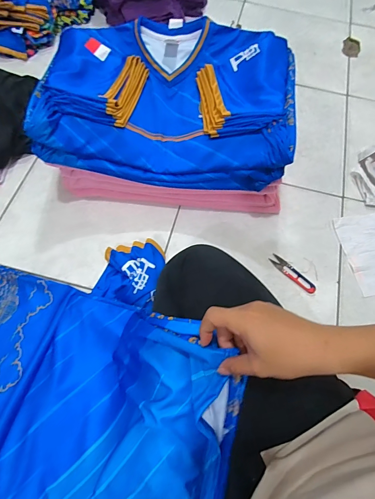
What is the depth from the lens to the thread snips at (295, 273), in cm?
67.9
